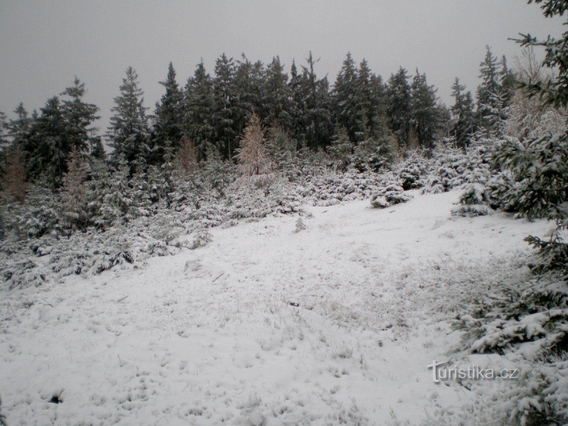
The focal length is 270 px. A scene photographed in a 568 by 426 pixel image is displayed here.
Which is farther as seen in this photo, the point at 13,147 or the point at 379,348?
the point at 13,147

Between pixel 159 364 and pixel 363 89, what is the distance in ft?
152

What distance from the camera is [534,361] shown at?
3773mm

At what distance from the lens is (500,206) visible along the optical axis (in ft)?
37.0

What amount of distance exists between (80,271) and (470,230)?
17.1 m

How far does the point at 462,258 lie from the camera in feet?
29.0

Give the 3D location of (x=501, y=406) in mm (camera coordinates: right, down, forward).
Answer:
(2506, 2232, 3061)

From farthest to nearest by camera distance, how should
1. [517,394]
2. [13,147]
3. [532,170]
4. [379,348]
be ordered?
[13,147]
[379,348]
[532,170]
[517,394]

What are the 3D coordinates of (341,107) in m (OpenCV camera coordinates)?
(9.94, -18.32, 46.12)

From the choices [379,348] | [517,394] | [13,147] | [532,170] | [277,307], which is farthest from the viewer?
[13,147]

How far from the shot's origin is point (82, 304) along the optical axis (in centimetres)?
919

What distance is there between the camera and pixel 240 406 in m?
4.37

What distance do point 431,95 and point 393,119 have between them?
23.5ft

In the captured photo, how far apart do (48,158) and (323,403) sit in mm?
46808

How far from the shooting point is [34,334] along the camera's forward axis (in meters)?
7.38

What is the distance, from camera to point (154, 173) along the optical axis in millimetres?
28219

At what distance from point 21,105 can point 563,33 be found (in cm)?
6656

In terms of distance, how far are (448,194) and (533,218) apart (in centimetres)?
1359

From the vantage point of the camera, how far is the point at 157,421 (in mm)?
4176

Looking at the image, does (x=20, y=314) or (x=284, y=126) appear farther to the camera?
(x=284, y=126)

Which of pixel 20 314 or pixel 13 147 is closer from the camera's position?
pixel 20 314

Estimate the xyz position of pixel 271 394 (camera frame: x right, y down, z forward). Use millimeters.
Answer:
(-207, 3126, 4582)

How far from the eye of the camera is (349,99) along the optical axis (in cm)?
4422
